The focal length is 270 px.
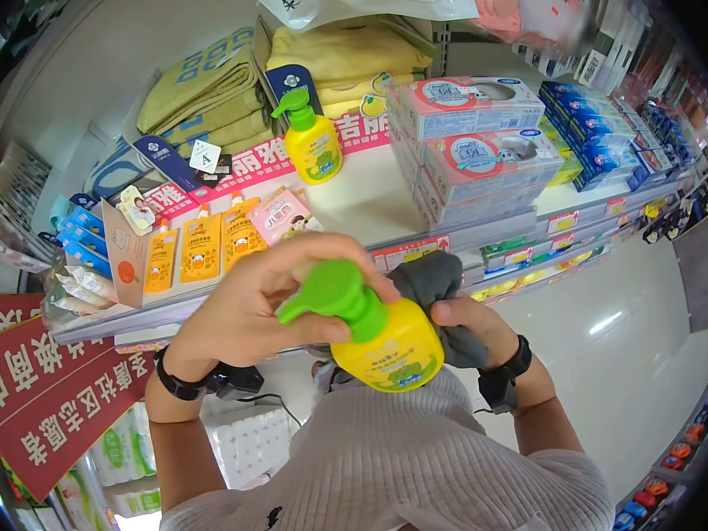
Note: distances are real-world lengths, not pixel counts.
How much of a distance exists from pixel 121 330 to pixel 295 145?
507 mm

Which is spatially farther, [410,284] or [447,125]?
[447,125]

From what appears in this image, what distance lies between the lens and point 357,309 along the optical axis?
0.461 ft

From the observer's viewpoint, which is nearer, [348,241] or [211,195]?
[348,241]

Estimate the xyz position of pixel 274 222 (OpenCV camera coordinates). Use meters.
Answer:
(-0.100, -0.055, 0.334)

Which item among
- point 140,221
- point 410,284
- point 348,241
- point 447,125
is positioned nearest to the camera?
point 348,241

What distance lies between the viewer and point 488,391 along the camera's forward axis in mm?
235

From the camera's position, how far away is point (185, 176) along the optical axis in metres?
0.336

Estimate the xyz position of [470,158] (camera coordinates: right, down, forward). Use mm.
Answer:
(114, -103, 233)

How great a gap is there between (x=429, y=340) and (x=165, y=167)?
39.5 centimetres

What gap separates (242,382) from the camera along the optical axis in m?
0.216

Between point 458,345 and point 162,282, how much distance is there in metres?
0.431

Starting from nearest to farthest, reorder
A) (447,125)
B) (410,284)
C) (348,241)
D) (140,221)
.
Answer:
(348,241) → (410,284) → (447,125) → (140,221)

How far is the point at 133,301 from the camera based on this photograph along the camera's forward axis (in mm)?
349

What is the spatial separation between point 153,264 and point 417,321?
44.0 centimetres

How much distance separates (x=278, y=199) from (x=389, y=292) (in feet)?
0.822

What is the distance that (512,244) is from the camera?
0.551 m

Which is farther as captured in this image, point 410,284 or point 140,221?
point 140,221

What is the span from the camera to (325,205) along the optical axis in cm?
37.3

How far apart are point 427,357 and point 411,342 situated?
3.2 cm

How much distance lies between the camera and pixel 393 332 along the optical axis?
0.513 ft

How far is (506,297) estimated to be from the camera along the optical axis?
1.192m

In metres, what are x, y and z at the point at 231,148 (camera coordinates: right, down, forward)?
(-0.165, -0.160, 0.320)
